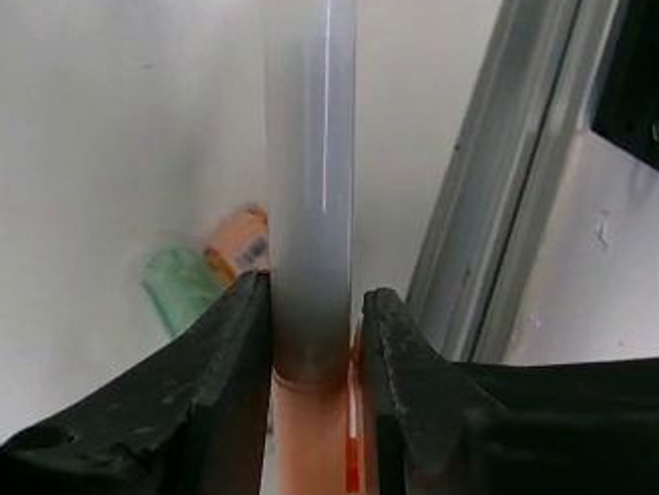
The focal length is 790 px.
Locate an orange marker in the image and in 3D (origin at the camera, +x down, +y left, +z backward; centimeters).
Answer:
(312, 121), at (-1.9, 0.3, -12.1)

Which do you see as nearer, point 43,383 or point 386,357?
point 386,357

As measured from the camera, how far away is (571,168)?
1.208 ft

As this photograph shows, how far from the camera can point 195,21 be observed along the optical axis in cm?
26.3

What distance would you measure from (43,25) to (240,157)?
0.078 metres

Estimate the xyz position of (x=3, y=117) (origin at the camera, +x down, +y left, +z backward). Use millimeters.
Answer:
(-39, 97, -235)

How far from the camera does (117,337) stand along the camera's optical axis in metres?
0.266

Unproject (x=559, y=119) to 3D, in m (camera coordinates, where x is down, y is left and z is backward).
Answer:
(-0.061, -0.111, -0.375)

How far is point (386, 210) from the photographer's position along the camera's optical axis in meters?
0.319

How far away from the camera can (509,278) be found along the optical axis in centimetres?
36.9

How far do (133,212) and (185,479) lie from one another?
189 mm

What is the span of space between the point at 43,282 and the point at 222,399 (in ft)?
0.563

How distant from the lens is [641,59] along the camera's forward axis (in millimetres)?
378

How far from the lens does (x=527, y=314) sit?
366 millimetres

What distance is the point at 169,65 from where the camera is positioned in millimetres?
261

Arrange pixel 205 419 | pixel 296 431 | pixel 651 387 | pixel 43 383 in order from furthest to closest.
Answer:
pixel 43 383
pixel 651 387
pixel 296 431
pixel 205 419

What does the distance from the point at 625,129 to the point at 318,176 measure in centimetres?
29.8

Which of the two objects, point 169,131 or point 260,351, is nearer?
point 260,351
